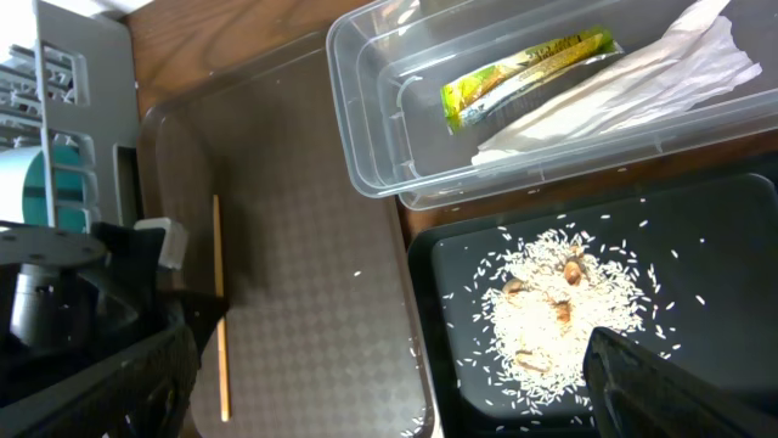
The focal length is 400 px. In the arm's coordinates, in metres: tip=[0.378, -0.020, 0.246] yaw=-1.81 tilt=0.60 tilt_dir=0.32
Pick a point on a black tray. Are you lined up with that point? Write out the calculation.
Black tray: pixel (714, 206)
Where the gripper would land if lowered vertically: (489, 278)
Error right in the image ≈ 0.157 m
Error up in the image ≈ 0.056 m
Image right, in the arm's axes = (cos(yaw), sin(yaw)) = (cos(-1.81), sin(-1.81)) = (-0.237, -0.972)
Image up, in the arm's axes = (-sin(yaw), cos(yaw)) = (0.972, -0.237)
Move = error right × image right + error up × image up = 0.157 × (-0.237, -0.972) + 0.056 × (0.972, -0.237) = (0.017, -0.166) m
Goal = tip + move = (0.378, -0.020) + (0.017, -0.166) = (0.395, -0.186) m
Length of the move = √(0.017² + (-0.166)²) = 0.167 m
Lined up (within 0.02 m)? 0.167 ≥ 0.02, so no
